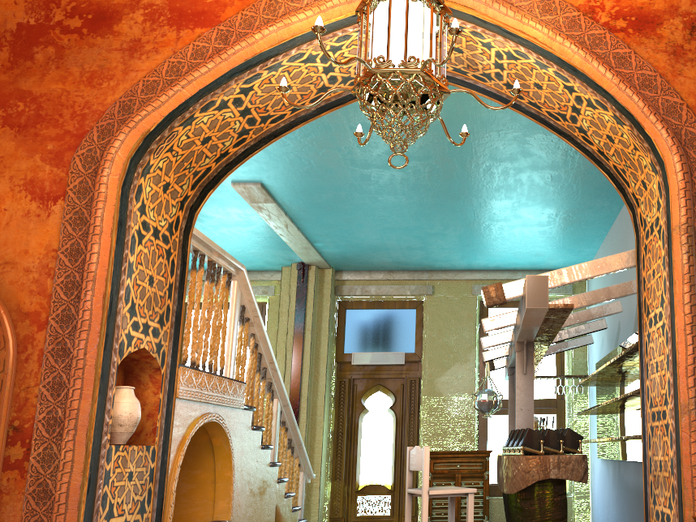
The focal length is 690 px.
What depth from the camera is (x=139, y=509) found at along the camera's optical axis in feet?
16.7

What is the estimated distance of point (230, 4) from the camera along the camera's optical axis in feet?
16.9

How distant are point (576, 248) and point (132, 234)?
7386 millimetres

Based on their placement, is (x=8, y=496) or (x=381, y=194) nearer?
(x=8, y=496)

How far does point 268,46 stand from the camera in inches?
198

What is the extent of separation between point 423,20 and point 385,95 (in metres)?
0.42

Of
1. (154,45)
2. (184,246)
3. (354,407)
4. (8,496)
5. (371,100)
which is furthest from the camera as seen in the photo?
(354,407)

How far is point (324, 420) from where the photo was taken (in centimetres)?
1181

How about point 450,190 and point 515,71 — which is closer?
point 515,71

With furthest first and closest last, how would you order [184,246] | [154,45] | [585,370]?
1. [585,370]
2. [184,246]
3. [154,45]

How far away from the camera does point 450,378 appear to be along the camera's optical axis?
11.8 meters

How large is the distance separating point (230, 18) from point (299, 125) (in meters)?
1.16

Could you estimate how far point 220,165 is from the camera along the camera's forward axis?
593 centimetres

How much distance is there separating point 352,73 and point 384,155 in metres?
2.09

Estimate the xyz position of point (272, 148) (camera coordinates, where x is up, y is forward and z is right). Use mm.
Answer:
(1170, 7814, -763)

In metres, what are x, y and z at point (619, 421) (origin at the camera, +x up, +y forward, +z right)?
(-2.06, 8.30, 3.47)

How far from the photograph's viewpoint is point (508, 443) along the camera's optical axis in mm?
5694

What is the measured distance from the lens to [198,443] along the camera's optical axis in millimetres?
6783

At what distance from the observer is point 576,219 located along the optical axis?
365 inches

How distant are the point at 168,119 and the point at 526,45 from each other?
2472mm

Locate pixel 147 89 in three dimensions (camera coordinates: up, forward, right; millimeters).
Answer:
(1102, 5068, -1270)

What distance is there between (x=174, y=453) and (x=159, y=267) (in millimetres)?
1438

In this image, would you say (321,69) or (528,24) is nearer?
(528,24)
